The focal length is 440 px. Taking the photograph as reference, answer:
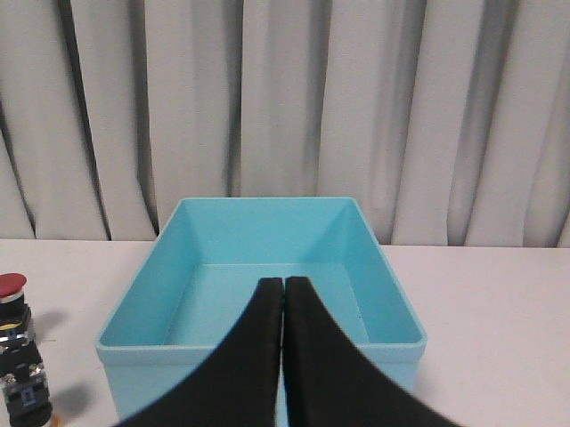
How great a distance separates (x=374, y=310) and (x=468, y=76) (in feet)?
1.08

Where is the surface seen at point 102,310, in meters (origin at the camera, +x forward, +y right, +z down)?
(0.523, -0.212, 0.127)

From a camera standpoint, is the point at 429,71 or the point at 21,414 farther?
the point at 429,71

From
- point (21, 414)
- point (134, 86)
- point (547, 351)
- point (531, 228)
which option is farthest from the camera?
point (531, 228)

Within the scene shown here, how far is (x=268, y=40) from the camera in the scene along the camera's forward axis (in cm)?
55.6

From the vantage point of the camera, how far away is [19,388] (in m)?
0.32

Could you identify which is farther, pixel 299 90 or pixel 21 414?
pixel 299 90

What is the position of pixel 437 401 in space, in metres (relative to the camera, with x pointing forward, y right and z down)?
(0.397, 0.139, 0.178)

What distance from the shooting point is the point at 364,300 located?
0.50 m

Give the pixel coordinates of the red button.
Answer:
(11,285)

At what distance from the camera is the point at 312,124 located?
0.62 meters

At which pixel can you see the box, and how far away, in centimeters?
[258, 204], 58.7 centimeters

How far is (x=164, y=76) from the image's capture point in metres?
0.57

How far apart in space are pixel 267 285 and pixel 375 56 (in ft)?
1.67

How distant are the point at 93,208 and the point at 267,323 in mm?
653

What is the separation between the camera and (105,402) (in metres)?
0.39

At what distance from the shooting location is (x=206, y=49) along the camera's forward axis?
565 mm

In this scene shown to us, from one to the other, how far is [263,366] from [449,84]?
0.57 m

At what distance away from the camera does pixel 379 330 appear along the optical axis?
433 millimetres
